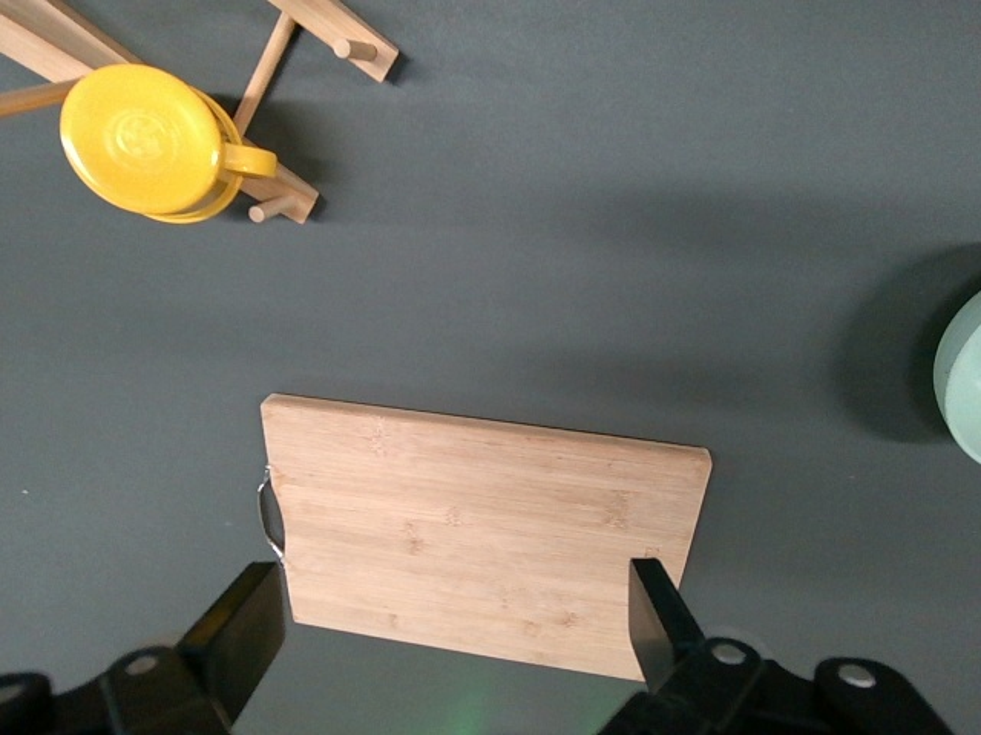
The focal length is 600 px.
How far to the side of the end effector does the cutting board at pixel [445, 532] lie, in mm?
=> left 30
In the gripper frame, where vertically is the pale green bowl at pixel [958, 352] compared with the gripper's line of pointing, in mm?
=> up 60
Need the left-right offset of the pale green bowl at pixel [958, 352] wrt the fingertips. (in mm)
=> right 256
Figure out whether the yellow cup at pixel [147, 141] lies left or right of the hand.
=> left
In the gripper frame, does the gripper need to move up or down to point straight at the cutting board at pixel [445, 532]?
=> down
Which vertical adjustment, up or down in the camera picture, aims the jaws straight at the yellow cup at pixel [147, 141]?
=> up
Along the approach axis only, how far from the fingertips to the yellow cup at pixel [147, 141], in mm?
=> 125
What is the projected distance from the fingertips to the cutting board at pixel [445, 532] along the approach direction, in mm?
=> 301
